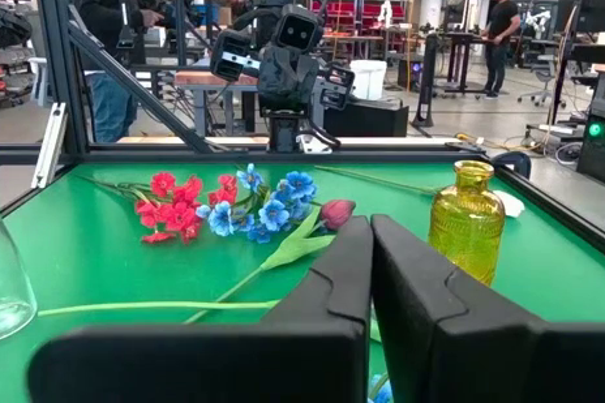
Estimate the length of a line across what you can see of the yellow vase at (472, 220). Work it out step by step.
Actual size ≈ 6.2 cm
Edge pixels: (432, 213), (502, 226)
Apparent size = sqrt((502 - 432)^2 + (226 - 213)^2) = 71 px
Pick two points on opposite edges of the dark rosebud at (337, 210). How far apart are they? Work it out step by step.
Actual size ≈ 4.3 cm
Edge pixels: (324, 224), (348, 200)
Apparent size = sqrt((348 - 324)^2 + (224 - 200)^2) = 34 px
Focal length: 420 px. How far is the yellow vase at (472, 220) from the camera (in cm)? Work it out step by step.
Depth = focal length * actual size / apparent size = 420 * 6.2 / 71 = 36.7 cm
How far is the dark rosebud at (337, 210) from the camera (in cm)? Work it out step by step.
Depth = focal length * actual size / apparent size = 420 * 4.3 / 34 = 53.1 cm
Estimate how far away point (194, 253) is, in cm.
45.8
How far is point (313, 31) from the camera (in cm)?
56.1
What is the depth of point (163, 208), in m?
0.482
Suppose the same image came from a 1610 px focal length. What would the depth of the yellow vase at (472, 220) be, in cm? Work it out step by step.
Depth = focal length * actual size / apparent size = 1610 * 6.2 / 71 = 140.6 cm
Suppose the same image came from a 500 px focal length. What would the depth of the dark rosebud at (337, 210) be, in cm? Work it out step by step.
Depth = focal length * actual size / apparent size = 500 * 4.3 / 34 = 63.2 cm
